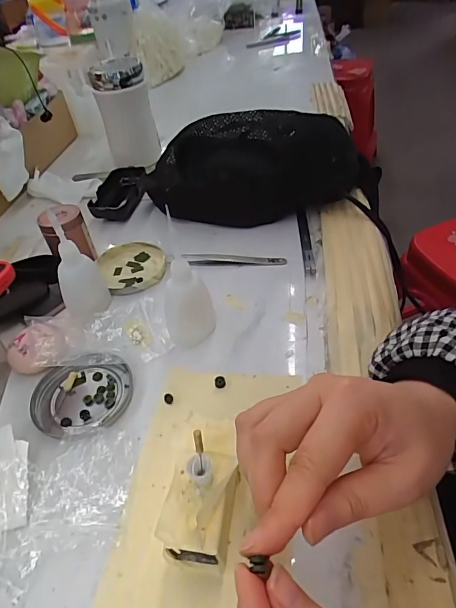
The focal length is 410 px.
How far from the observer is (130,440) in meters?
0.303

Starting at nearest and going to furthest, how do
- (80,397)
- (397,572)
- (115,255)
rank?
(397,572) < (80,397) < (115,255)

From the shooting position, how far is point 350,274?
408 millimetres

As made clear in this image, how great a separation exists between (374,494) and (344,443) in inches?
1.08

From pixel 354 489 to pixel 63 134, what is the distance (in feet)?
2.521

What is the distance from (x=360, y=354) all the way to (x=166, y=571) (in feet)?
0.684

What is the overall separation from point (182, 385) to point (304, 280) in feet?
0.536

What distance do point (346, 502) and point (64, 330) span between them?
0.933ft

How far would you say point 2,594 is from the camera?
0.240 m

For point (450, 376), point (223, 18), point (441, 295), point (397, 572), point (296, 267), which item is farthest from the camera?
point (223, 18)

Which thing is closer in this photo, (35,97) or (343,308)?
(343,308)

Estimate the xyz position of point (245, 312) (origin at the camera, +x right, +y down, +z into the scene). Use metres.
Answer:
(0.017, 0.008, 0.394)

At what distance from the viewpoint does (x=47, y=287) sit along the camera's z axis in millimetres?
428

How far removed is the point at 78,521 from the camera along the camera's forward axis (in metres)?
0.260

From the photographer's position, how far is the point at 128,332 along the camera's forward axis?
0.382 metres

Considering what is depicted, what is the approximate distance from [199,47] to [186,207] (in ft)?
2.791

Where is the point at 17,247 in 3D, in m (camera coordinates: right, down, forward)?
(-0.261, -0.069, 0.513)

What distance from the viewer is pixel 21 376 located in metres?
0.353

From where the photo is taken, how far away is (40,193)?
23.85 inches

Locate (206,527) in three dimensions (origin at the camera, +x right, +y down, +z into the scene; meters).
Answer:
(-0.011, 0.122, 0.225)

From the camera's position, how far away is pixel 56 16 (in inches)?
42.46

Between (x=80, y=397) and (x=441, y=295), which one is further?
(x=441, y=295)

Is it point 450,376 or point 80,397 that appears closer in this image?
point 450,376
